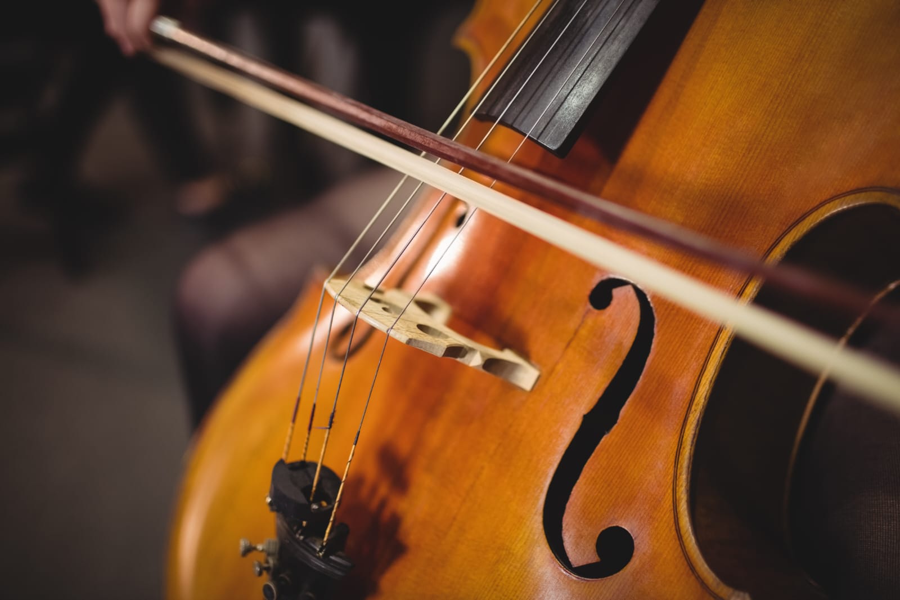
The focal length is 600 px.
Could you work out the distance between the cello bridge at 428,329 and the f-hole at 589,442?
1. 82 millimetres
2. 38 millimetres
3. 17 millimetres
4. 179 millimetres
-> 1. 82 millimetres
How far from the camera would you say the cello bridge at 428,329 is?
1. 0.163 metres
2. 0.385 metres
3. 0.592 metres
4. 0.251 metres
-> 4. 0.251 metres
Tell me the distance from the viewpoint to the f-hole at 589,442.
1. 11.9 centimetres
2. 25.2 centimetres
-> 2. 25.2 centimetres
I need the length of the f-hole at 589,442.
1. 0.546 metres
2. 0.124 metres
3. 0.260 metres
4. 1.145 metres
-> 2. 0.124 metres
